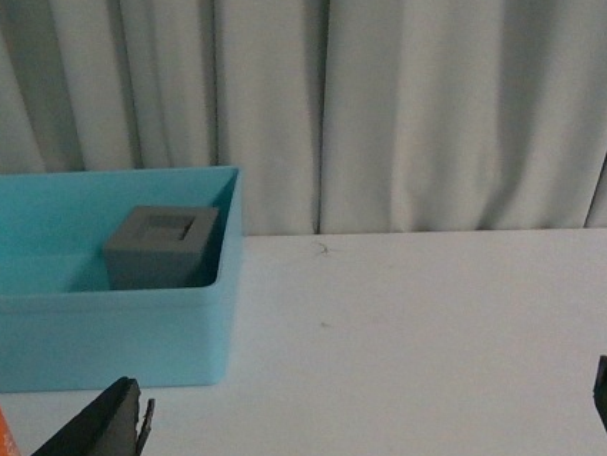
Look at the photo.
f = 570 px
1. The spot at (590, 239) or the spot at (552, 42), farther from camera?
the spot at (590, 239)
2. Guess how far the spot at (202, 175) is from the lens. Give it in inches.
approx. 24.5 inches
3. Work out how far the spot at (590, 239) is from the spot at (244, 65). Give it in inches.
approx. 17.7 inches
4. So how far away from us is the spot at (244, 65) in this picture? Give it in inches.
approx. 22.8 inches
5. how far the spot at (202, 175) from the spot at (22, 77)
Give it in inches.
approx. 8.5 inches
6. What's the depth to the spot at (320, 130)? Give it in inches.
approx. 25.0 inches
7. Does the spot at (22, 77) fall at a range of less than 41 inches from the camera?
yes
